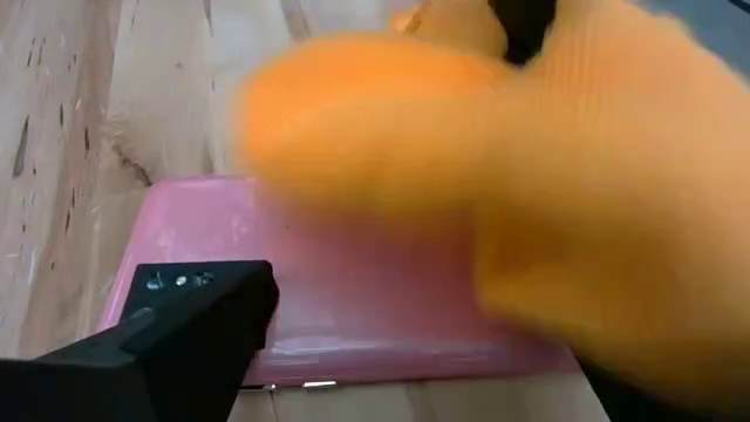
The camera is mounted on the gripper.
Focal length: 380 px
Give me the fingertip distance to the pink case at (x=379, y=321).
1.5 cm
